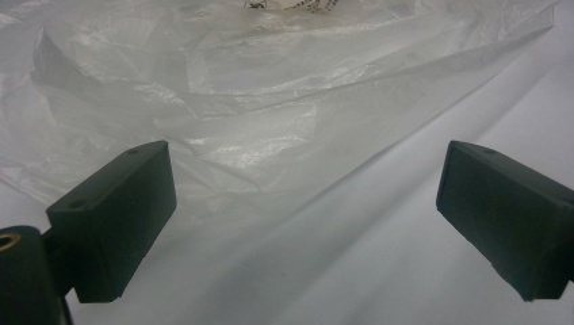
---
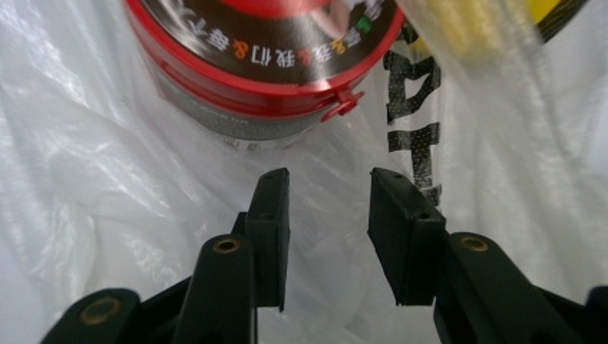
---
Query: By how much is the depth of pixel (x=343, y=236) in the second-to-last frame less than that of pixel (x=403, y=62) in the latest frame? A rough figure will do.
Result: 3 cm
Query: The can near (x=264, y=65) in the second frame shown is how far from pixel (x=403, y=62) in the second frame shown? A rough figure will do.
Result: 12 cm
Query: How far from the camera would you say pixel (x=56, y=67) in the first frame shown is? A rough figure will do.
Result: 21 cm
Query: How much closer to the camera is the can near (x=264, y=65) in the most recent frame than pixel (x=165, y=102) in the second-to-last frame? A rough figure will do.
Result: 13 cm
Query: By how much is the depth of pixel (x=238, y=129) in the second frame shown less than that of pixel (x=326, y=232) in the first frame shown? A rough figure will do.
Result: 4 cm
